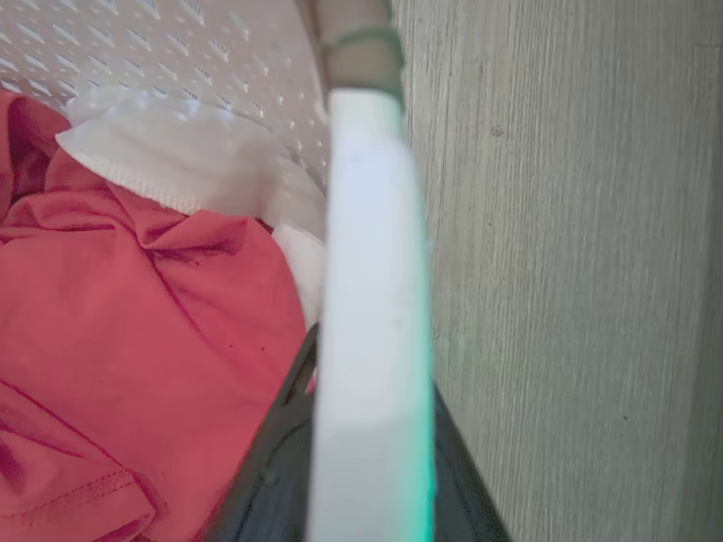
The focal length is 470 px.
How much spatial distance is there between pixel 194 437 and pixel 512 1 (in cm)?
24.0

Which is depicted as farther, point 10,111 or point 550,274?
point 550,274

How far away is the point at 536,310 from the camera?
0.737 ft

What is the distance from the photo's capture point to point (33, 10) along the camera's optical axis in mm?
134

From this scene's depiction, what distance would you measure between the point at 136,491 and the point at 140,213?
0.096 meters

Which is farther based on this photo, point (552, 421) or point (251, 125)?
point (552, 421)

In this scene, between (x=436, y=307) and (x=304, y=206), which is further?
(x=436, y=307)

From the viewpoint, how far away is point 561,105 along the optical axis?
0.728 ft

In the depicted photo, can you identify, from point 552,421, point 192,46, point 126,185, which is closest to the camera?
point 192,46

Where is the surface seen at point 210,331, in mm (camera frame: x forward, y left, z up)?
(161, 53, -21)

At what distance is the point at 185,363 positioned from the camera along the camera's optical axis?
0.156m

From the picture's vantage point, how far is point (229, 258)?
0.167m

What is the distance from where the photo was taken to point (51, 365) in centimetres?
15.3

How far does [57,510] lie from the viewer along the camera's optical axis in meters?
0.145

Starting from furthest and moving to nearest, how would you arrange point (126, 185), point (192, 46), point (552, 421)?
point (552, 421), point (126, 185), point (192, 46)

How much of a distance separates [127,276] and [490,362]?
0.542ft

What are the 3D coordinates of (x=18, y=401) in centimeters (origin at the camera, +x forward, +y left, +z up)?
(15.4, 11.6, -4.4)

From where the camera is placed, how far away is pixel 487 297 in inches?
8.97

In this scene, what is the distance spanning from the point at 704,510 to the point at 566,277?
130mm

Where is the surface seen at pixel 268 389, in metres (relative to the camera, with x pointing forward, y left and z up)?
(0.156, 0.031, -0.040)

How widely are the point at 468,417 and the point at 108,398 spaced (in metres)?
0.159

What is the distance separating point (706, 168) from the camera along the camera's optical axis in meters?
0.213

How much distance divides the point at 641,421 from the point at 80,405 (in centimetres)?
23.5
